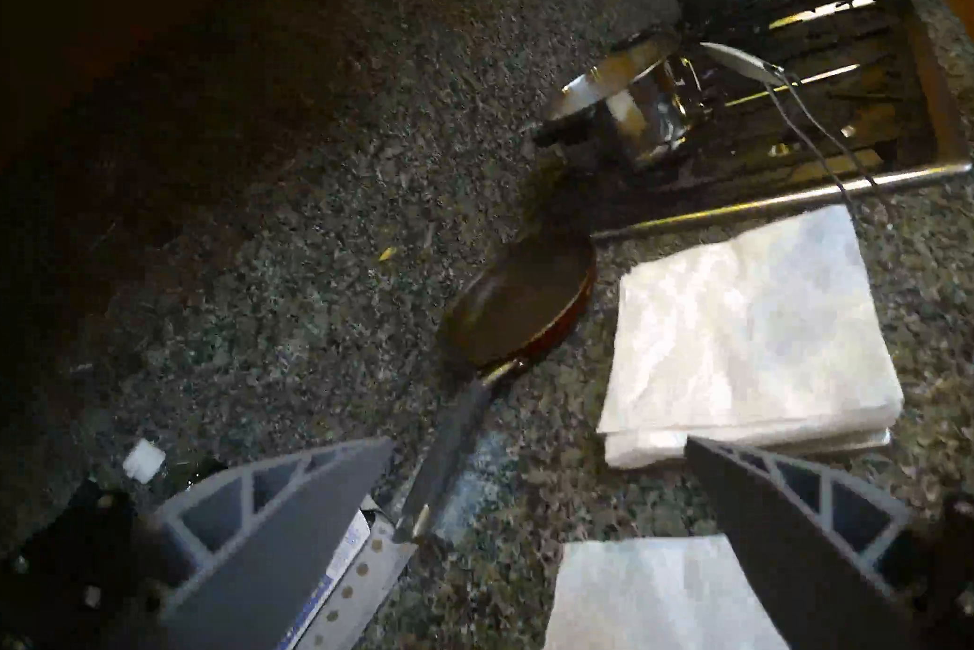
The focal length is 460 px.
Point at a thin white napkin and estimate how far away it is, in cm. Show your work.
Pixel: (747, 339)
Opposite edges: (608, 387), (875, 312)
Size in pixels = √((875 - 608)² + (387 - 312)²) = 277 px
Actual size ≈ 16.4 cm
Depth = focal length × actual size / size in pixels = 460 × 16.4 / 277 = 27.2 cm
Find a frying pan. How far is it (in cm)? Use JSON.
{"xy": [521, 306], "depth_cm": 53.0}
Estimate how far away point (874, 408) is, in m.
0.20
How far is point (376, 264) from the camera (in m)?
0.55
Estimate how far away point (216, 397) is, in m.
0.42
